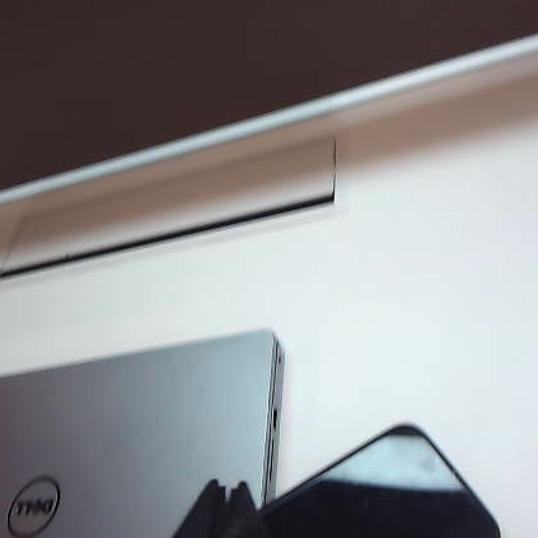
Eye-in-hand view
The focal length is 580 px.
[request] Please say distance from gripper finger tip until the glossy black phone at (x=384, y=511). Answer in inches. Leave out the unit.
[reply] 8.9
